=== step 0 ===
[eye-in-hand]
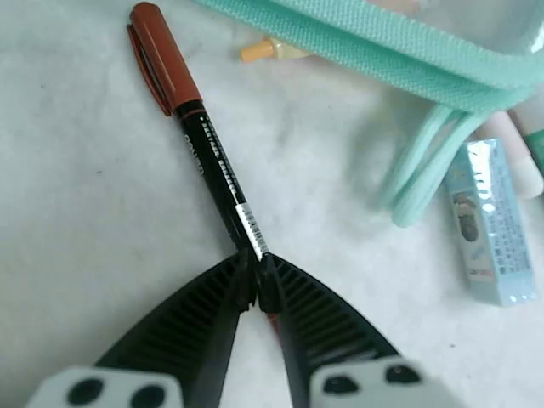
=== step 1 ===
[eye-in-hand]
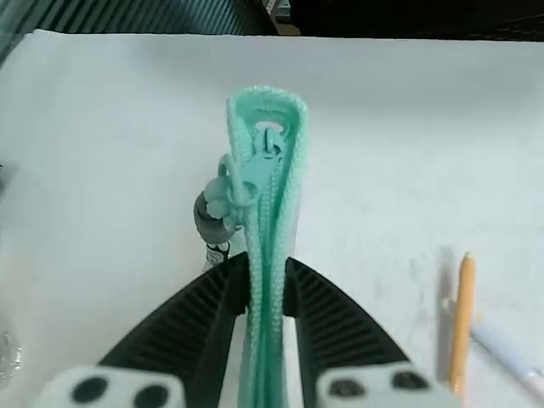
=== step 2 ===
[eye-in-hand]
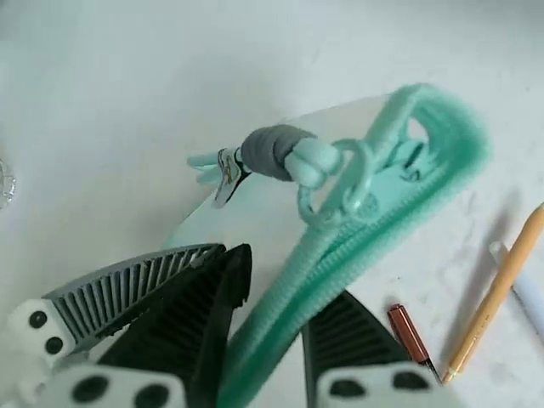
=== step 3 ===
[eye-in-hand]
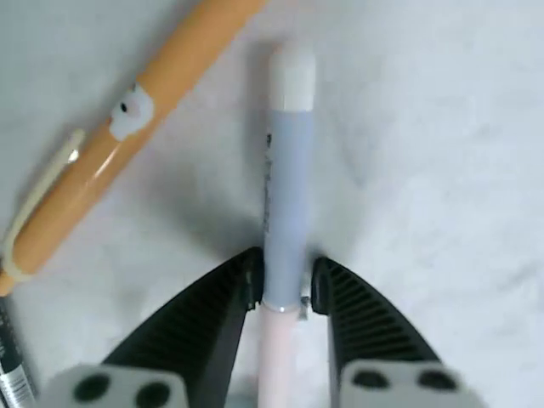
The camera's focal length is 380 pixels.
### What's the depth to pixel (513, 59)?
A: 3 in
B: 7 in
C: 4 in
C

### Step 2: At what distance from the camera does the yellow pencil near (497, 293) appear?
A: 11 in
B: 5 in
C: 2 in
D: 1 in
A

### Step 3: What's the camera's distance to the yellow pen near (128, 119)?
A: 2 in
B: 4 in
B

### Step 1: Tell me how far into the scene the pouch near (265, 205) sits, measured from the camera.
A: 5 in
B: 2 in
A

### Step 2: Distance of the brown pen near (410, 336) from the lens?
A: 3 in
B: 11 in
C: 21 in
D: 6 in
B

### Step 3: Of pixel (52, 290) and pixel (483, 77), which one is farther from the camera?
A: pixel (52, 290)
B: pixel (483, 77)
A

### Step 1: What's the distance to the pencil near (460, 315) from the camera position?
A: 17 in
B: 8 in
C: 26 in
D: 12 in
D

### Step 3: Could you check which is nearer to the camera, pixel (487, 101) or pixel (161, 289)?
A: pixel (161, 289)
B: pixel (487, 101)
B

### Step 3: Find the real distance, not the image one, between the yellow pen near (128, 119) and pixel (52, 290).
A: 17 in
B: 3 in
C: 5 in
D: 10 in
B

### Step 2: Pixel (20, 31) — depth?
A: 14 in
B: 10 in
A

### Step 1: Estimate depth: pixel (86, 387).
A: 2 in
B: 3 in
B

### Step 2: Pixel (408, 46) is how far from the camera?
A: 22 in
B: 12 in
B

